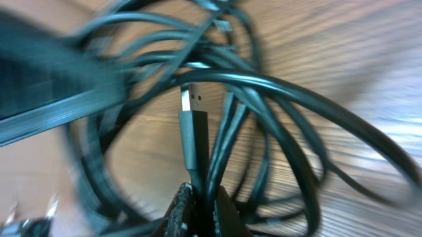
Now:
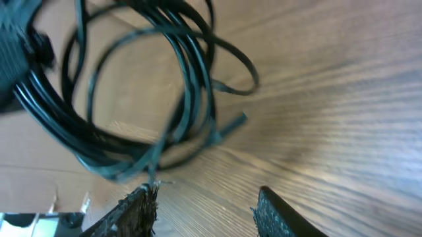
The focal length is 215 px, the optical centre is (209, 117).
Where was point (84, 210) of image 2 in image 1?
[52, 213]
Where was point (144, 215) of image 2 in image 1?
on the gripper
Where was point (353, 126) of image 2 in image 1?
[333, 70]
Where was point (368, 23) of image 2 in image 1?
out of view
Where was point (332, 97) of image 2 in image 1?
[311, 45]
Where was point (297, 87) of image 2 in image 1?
[275, 43]
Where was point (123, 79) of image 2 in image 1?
hidden
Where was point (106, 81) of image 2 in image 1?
hidden
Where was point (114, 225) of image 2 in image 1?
on the gripper
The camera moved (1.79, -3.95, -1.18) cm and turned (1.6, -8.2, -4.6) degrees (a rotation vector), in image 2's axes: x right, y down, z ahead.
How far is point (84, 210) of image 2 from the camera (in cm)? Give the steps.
Same point in image 1: (52, 213)
Lens distortion: small
With the camera's turn undone = (52, 213) rotated by (-1.6, 8.2, 4.6) degrees = (87, 201)
Parallax in y = 201 − 210 = -9 px, too small to triangulate
Estimated depth ≈ 82.6 cm
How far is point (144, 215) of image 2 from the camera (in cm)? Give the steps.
Same point in image 1: it moves with the camera, so can't triangulate
Estimated depth ≈ 7.5 cm
